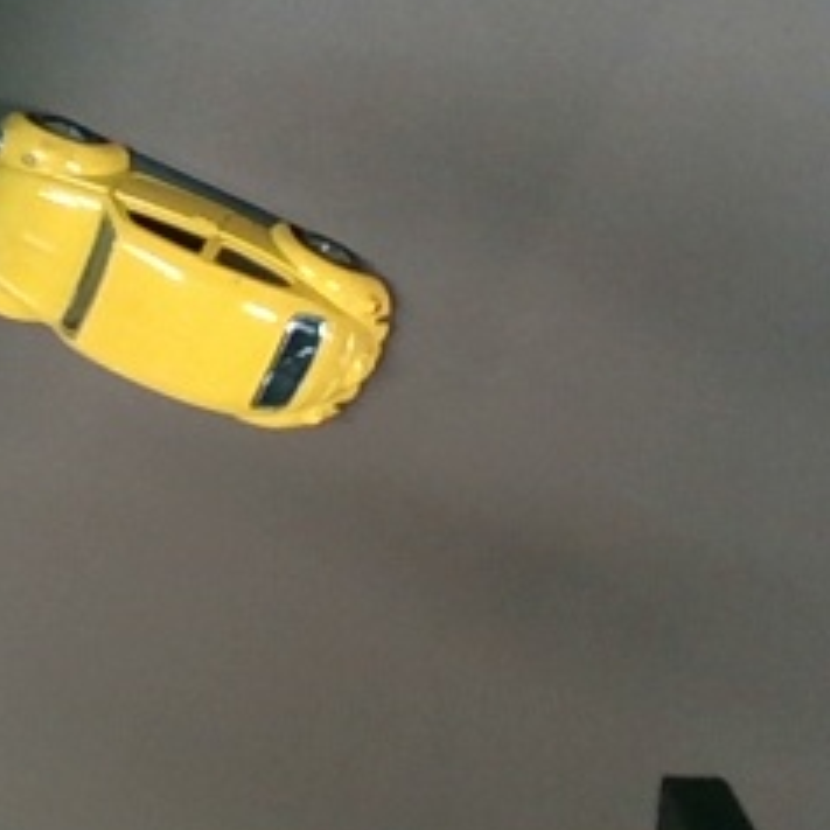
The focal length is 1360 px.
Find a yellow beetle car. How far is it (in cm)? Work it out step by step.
Position in the image: (173, 274)
Opposite edges: (126, 376), (210, 191)
Span in pixels = √((210 - 126)² + (376 - 191)²) = 203 px
Actual span ≈ 4.9 cm
Distance = focal length · actual span / span in pixels = 1360 · 4.9 / 203 = 32.8 cm
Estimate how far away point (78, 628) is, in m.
0.38
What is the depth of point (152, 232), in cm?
30.6
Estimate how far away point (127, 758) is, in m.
0.39
